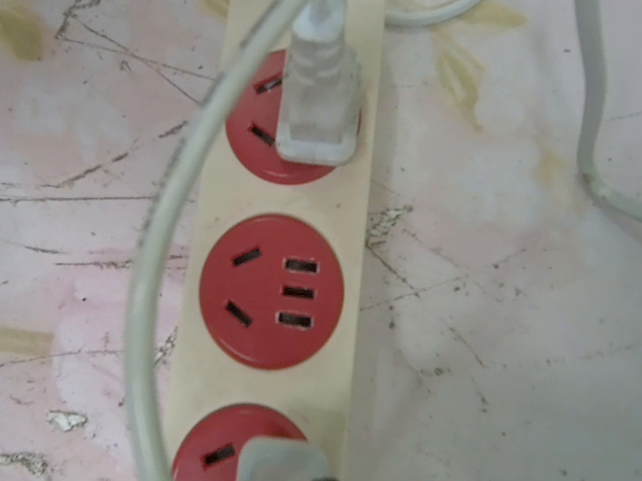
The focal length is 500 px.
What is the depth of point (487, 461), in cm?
14.2
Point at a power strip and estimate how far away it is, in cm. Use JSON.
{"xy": [309, 390], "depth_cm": 12.4}
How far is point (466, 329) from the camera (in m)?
0.150
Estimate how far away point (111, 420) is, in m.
0.156
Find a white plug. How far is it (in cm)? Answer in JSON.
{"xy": [319, 72], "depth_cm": 10.0}
